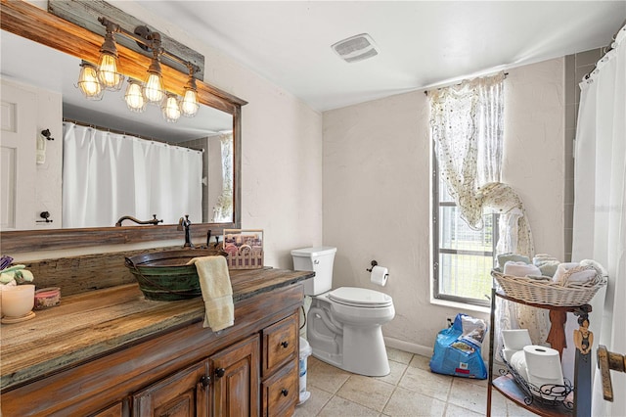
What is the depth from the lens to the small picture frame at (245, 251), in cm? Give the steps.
Opposite edges: (222, 247), (263, 247)
True size across the line of sight ≈ 24.9 cm
Size in pixels = 263 − 222 = 41 px
Focal length ≈ 290 px
Distance from the camera = focal length × true size / size in pixels = 290 × 24.9 / 41 = 176.1 cm
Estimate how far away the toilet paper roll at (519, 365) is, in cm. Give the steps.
Opposite edges: (520, 350), (524, 379)
True size across the line of sight ≈ 15.6 cm
Size in pixels = √((524 − 520)² + (379 − 350)²) = 29 px
Distance from the camera = focal length × true size / size in pixels = 290 × 15.6 / 29 = 156.0 cm
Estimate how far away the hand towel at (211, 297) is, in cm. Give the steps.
Opposite edges: (205, 256), (224, 329)
True size across the line of sight ≈ 28.1 cm
Size in pixels = √((224 − 205)² + (329 − 256)²) = 75 px
Distance from the camera = focal length × true size / size in pixels = 290 × 28.1 / 75 = 108.7 cm
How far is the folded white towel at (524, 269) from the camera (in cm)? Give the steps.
Opposite edges: (502, 271), (541, 274)
True size across the line of sight ≈ 19.4 cm
Size in pixels = √((541 − 502)² + (274 − 271)²) = 39 px
Distance from the camera = focal length × true size / size in pixels = 290 × 19.4 / 39 = 144.3 cm
